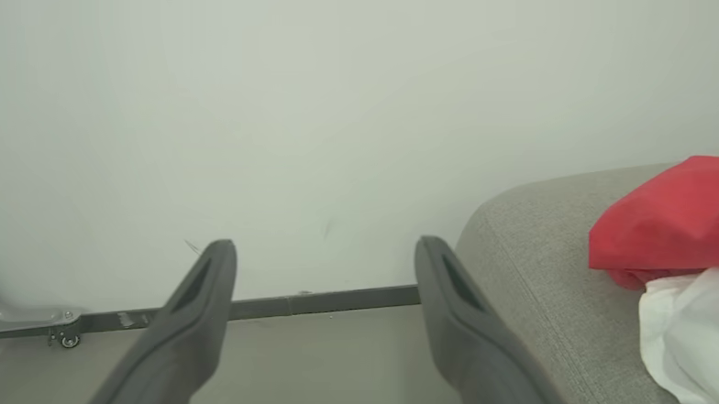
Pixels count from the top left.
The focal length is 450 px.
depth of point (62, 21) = 72.0 cm
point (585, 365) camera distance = 30.7 cm
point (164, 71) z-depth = 75.2 cm
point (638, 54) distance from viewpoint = 74.9 cm
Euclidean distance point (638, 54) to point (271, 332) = 76.7 cm
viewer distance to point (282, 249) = 87.8 cm
